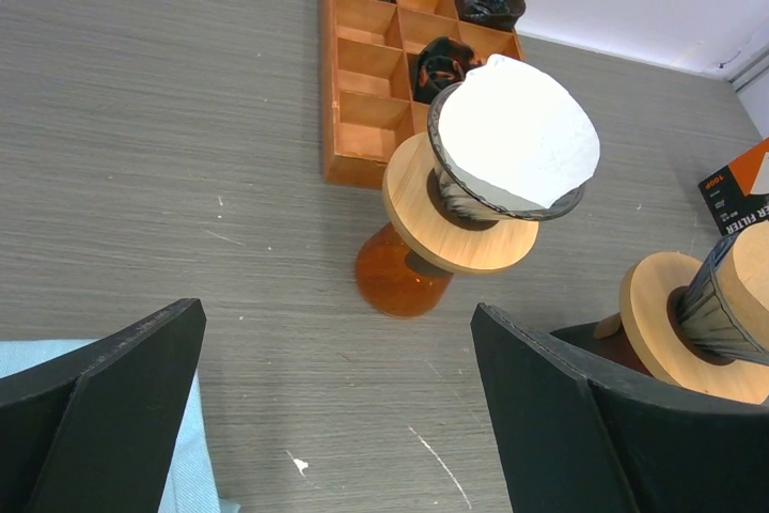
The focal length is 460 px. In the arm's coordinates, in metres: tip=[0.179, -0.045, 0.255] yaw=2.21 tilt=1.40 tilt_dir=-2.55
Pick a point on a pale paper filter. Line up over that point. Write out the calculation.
Pale paper filter: at (520, 143)
Going straight down, the gripper lands at: (255, 436)
Offset right in the picture ≈ 0.117 m
Offset up in the picture ≈ 0.131 m
Picture right, in the arm's axes = (cos(yaw), sin(yaw)) = (cos(2.21), sin(2.21)) = (-0.597, 0.803)
Picture up, in the arm's axes = (-sin(yaw), cos(yaw)) = (-0.803, -0.597)
Move = offset right × picture right + offset up × picture up = 0.117 × (-0.597, 0.803) + 0.131 × (-0.803, -0.597) = (-0.175, 0.016) m
New position = tip + move = (0.179, -0.045) + (-0.175, 0.016) = (0.004, -0.029) m
Length of the move = √((-0.175)² + 0.016²) = 0.176 m
Lined up already (within 0.02 m)? 0.176 ≥ 0.02, so no
